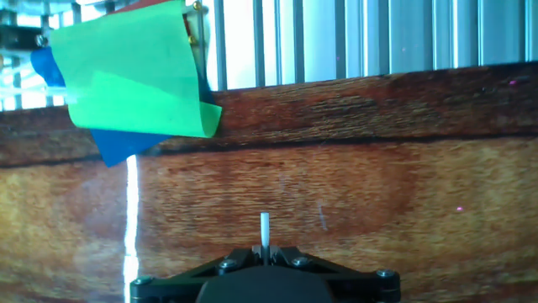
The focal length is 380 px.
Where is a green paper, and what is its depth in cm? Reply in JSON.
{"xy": [122, 54], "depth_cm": 39.0}
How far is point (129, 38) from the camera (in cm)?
38.5
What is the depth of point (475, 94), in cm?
34.7
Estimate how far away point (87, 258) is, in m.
0.42
